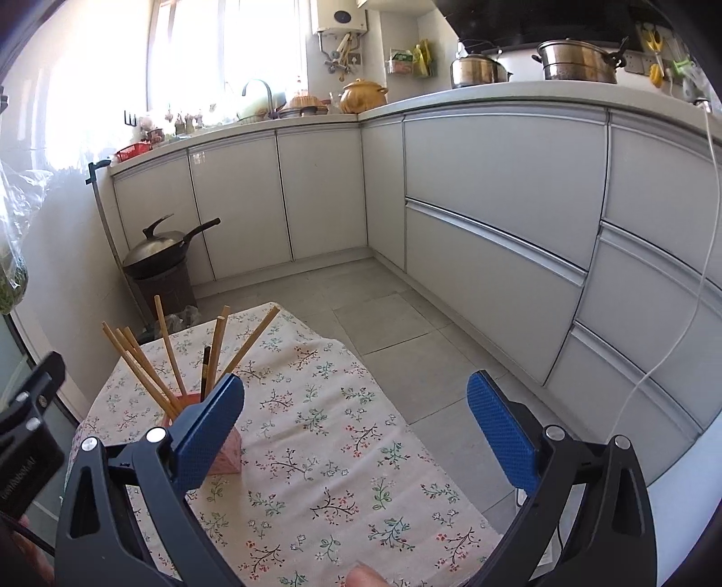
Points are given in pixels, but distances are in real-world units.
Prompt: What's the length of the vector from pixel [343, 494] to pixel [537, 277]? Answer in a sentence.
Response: Pixel [537, 277] lies at a distance from pixel [343, 494] of about 57.7 centimeters.

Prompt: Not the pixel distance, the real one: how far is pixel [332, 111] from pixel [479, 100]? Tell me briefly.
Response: From pixel [332, 111] to pixel [479, 100] it is 105.0 centimeters.

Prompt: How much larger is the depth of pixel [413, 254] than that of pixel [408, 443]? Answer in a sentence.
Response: Seen from the camera, pixel [413, 254] lies further off than pixel [408, 443] by about 72.5 centimeters.

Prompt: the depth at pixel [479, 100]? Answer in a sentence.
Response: As far as I can tell, pixel [479, 100] is 50.3 centimeters from the camera.

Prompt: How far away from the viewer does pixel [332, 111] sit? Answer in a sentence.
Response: As far as I can tell, pixel [332, 111] is 128.6 centimeters from the camera.

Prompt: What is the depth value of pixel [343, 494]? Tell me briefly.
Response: Pixel [343, 494] appears at a camera distance of 27.7 centimeters.

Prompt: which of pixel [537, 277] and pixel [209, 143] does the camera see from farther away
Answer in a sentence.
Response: Between pixel [537, 277] and pixel [209, 143], the greater distance from the camera belongs to pixel [209, 143].

